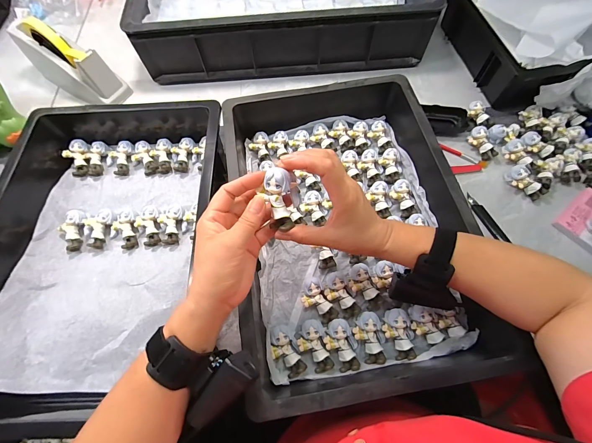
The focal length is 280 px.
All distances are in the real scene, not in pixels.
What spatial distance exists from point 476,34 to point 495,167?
269 millimetres

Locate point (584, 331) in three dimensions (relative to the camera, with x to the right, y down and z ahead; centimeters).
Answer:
(25.2, 9.6, 24.3)

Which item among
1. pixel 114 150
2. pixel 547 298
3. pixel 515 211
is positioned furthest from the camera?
pixel 114 150

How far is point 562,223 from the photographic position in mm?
438

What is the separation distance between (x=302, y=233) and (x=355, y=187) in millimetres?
70

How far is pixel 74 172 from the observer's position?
0.497 meters

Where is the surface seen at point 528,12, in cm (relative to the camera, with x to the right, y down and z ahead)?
(46.0, -41.4, 54.9)

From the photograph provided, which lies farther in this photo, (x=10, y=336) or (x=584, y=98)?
(x=584, y=98)

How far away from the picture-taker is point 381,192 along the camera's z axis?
1.493 ft

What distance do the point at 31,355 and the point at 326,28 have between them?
69.7cm

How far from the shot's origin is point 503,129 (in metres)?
0.497

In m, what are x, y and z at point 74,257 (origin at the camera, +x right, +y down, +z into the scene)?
(-0.350, 0.056, 0.439)

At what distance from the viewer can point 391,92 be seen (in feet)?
1.601

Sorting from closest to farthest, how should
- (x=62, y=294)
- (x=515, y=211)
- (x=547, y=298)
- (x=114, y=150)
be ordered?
(x=547, y=298) < (x=62, y=294) < (x=515, y=211) < (x=114, y=150)

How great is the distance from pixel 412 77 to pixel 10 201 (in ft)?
2.615

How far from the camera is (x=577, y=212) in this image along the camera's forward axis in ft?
1.436

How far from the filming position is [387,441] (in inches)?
9.33

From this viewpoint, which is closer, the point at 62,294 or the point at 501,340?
the point at 501,340

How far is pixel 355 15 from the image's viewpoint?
502 millimetres

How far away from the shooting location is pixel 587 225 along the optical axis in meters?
0.422

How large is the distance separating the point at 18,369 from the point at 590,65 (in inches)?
37.62

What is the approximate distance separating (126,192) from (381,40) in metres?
0.560

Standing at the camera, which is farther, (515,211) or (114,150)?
(114,150)
